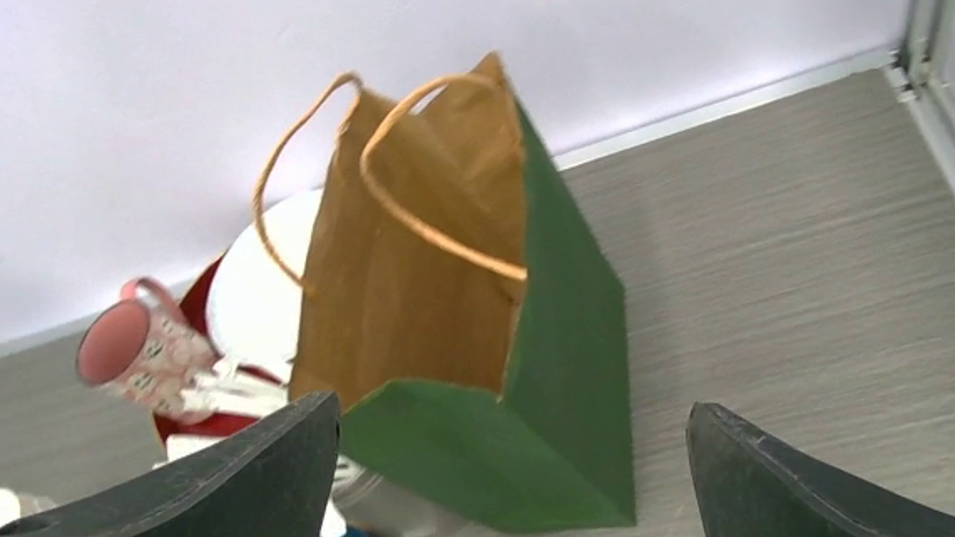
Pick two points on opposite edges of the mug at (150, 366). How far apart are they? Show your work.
Physical span ≈ 11.0 cm
Edges: (135, 404), (176, 303)
Span in pixels = sqrt((176 - 135)^2 + (404 - 303)^2) = 109 px
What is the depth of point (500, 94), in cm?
35.8
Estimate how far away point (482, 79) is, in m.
0.350
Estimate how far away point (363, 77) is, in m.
0.594
